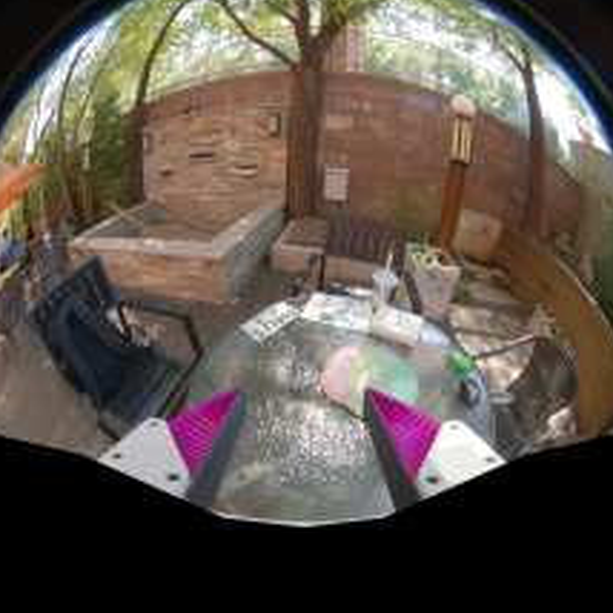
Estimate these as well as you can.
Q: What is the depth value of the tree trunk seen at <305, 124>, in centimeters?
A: Maybe 247.9 centimeters.
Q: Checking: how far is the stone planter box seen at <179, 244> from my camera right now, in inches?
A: Approximately 74.6 inches.
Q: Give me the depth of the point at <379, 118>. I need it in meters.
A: Around 2.524 meters.
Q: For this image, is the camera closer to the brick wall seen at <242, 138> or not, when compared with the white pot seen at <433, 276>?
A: No
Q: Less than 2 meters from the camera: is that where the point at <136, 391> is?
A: Yes
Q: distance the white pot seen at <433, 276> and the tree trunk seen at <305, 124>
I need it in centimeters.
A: I'd say 234.2 centimeters.
